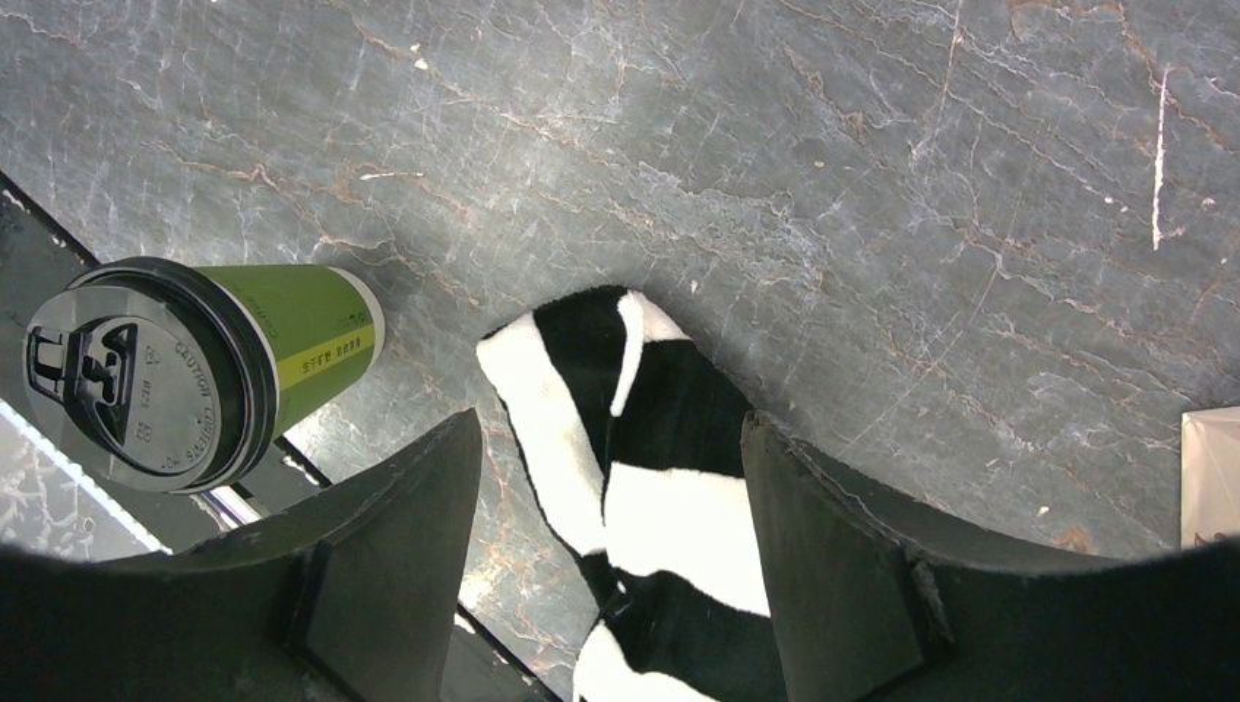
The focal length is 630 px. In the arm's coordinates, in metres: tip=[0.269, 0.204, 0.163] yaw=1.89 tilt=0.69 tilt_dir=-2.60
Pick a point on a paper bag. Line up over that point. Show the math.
Paper bag: pixel (1211, 427)
Going straight down, the gripper lands at: (665, 327)
Gap right in the image ≈ 0.219 m
Gap up in the image ≈ -0.035 m
Image right, in the arm's axes = (cos(yaw), sin(yaw)) = (cos(1.89), sin(1.89)) = (-0.314, 0.949)
Image up, in the arm's axes = (-sin(yaw), cos(yaw)) = (-0.949, -0.314)
Move = gap right × image right + gap up × image up = 0.219 × (-0.314, 0.949) + (-0.035) × (-0.949, -0.314) = (-0.036, 0.219) m
Goal = tip + move = (0.269, 0.204) + (-0.036, 0.219) = (0.233, 0.423) m
Length of the move = √((-0.036)² + 0.219²) = 0.222 m
Lined up already (within 0.02 m)? 0.222 ≥ 0.02, so no
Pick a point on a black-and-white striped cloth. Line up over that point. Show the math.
Black-and-white striped cloth: pixel (626, 410)
Going straight down, the gripper lands at: (665, 327)
Gap right in the image ≈ -0.016 m
Gap up in the image ≈ -0.035 m
Image right, in the arm's axes = (cos(yaw), sin(yaw)) = (cos(1.89), sin(1.89)) = (-0.314, 0.949)
Image up, in the arm's axes = (-sin(yaw), cos(yaw)) = (-0.949, -0.314)
Move = gap right × image right + gap up × image up = -0.016 × (-0.314, 0.949) + (-0.035) × (-0.949, -0.314) = (0.038, -0.004) m
Goal = tip + move = (0.269, 0.204) + (0.038, -0.004) = (0.307, 0.200) m
Length of the move = √(0.038² + (-0.004)²) = 0.038 m
Lined up already (within 0.02 m)? 0.038 ≥ 0.02, so no
